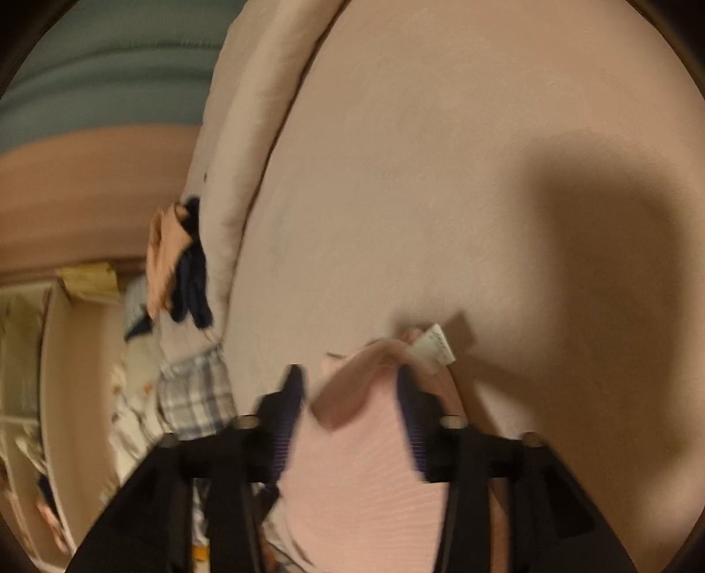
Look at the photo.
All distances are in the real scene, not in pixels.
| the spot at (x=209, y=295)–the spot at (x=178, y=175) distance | 679 millimeters |
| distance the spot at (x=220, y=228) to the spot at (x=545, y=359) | 377 millimeters |
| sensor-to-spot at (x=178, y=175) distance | 778 millimeters |
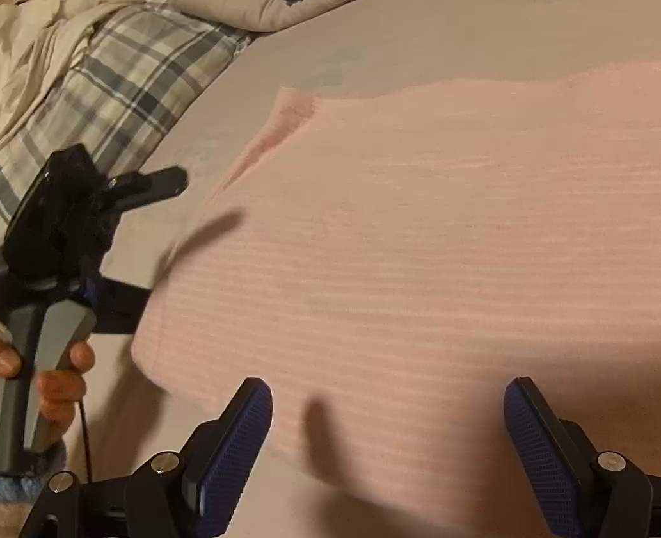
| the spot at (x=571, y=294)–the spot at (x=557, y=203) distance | 39 millimeters |
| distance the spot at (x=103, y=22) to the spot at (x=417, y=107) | 613 millimeters |
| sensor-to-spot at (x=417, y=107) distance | 200 millimeters |
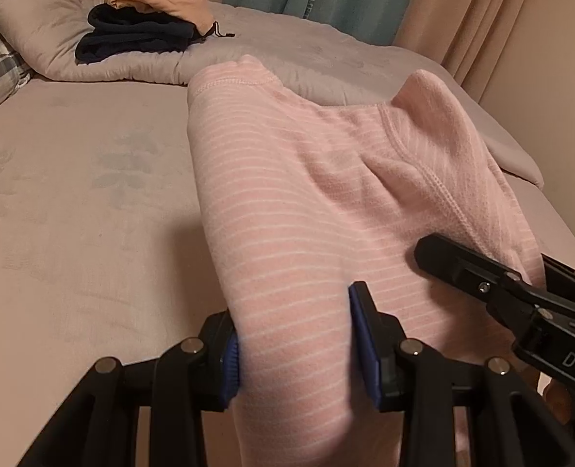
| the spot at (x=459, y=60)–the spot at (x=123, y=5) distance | 1473 millimeters |
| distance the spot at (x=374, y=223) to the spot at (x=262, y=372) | 103 millimeters |
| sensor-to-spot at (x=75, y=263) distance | 207 millimeters |
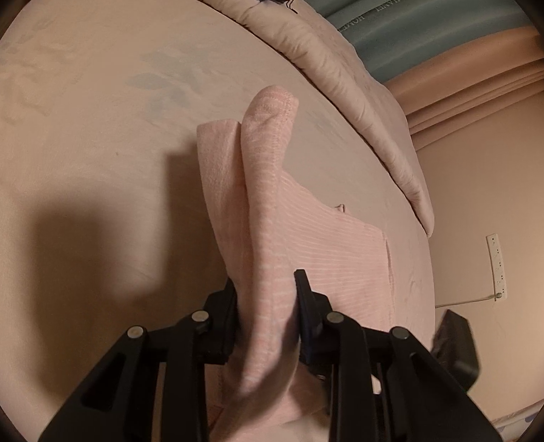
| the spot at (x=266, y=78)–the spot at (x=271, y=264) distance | 278 millimeters |
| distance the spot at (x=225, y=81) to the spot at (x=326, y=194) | 181 millimeters |
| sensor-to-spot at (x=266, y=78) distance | 259 millimeters |
